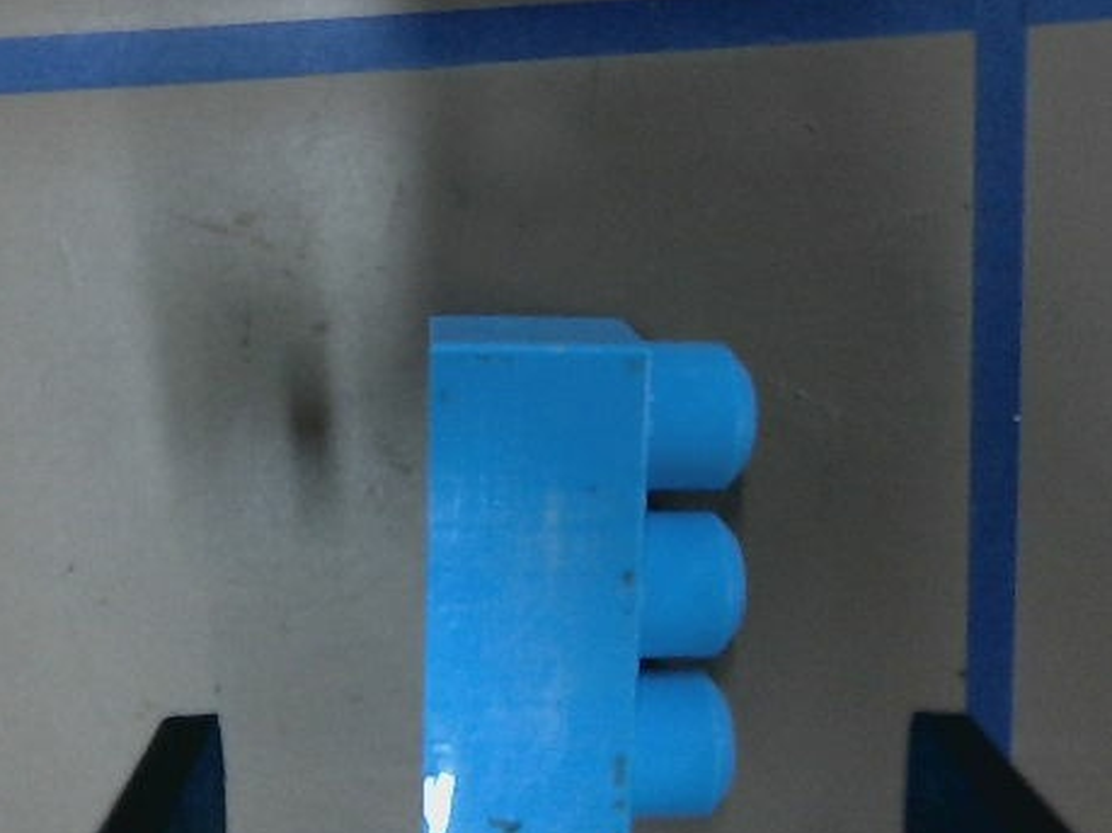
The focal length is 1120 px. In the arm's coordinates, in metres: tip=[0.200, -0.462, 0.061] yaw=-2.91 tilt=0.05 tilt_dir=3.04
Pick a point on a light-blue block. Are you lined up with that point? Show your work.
Light-blue block: pixel (558, 584)
Going straight down, the gripper lands at: (550, 638)
Gap right in the picture ≈ 0.001 m
Gap up in the picture ≈ 0.010 m
Picture right, in the arm's axes = (cos(yaw), sin(yaw)) = (cos(-2.91), sin(-2.91)) = (-0.973, -0.230)
Picture up, in the arm's axes = (-sin(yaw), cos(yaw)) = (0.230, -0.973)
Move = gap right × picture right + gap up × picture up = 0.001 × (-0.973, -0.230) + 0.010 × (0.230, -0.973) = (0.001, -0.010) m
Goal = tip + move = (0.200, -0.462) + (0.001, -0.010) = (0.201, -0.472) m
Length of the move = √(0.001² + (-0.010)²) = 0.010 m
Lined up (within 0.02 m)? 0.010 < 0.02, so yes
